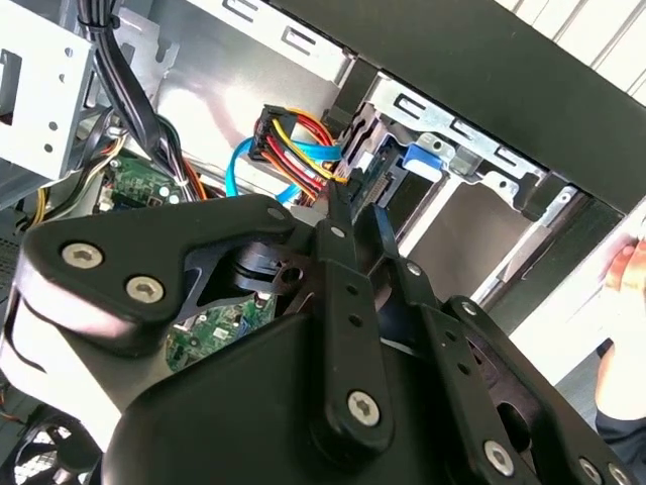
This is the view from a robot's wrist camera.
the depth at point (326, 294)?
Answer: ~8.6 centimeters.
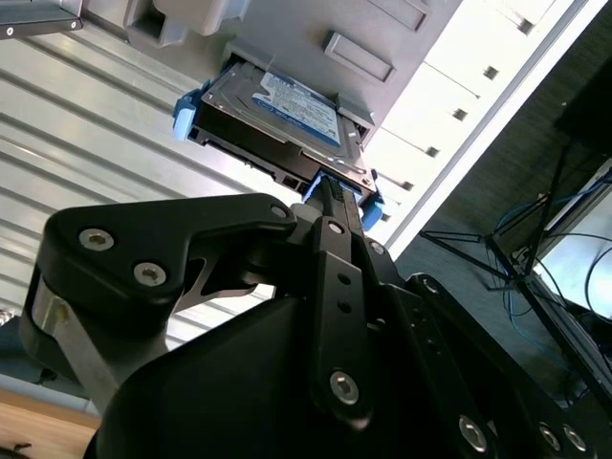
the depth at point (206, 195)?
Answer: ~38.0 centimeters.
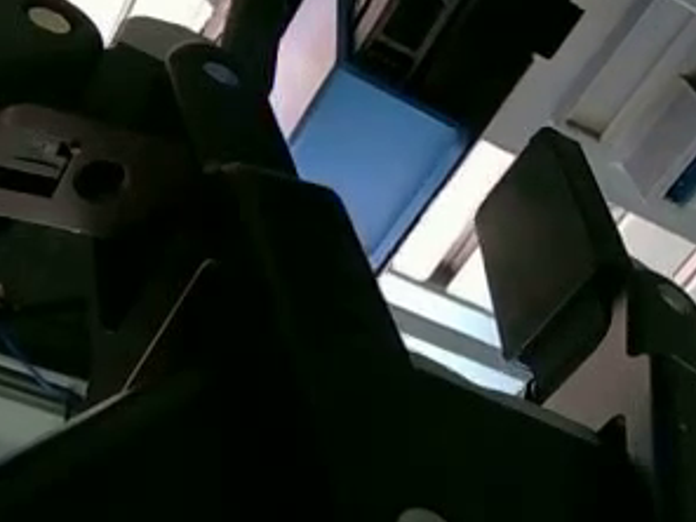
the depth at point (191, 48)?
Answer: ~11.1 centimeters.
